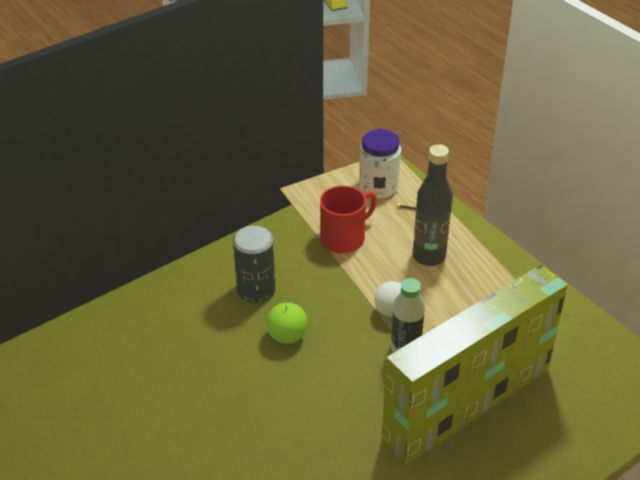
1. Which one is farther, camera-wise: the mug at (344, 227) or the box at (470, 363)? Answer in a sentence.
Ranking the mug at (344, 227) and the box at (470, 363) by depth, the farther comes out as the mug.
